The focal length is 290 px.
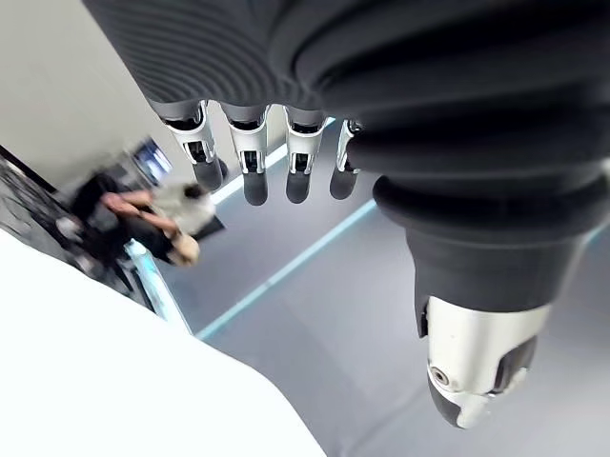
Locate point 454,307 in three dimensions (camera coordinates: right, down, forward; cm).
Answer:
(3.9, 1.9, 8.0)

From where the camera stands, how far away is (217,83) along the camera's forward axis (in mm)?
68

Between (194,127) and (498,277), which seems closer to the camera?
(498,277)

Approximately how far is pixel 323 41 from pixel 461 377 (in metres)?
0.102

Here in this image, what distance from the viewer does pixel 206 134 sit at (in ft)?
0.435

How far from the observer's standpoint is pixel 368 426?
1.009m

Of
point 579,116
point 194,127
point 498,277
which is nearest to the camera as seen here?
point 579,116

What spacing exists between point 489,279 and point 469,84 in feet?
0.147

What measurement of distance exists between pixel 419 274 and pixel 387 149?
0.040 metres

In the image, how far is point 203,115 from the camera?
115mm

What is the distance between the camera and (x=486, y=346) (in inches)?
3.23

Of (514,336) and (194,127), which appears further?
(194,127)

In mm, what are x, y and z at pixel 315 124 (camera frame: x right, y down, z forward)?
(1, -52, 130)

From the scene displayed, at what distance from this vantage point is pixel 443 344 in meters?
0.092

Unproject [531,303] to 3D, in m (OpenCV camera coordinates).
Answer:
(0.053, 0.016, 0.070)

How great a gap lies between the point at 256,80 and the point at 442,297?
73 millimetres

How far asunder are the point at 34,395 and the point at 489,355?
204 mm

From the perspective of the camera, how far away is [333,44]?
0.159 ft

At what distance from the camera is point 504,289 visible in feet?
0.226

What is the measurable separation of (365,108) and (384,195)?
0.025 m

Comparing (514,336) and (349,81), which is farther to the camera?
(514,336)

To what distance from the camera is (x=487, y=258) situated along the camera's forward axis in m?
0.065

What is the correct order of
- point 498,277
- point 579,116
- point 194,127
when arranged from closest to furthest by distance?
1. point 579,116
2. point 498,277
3. point 194,127
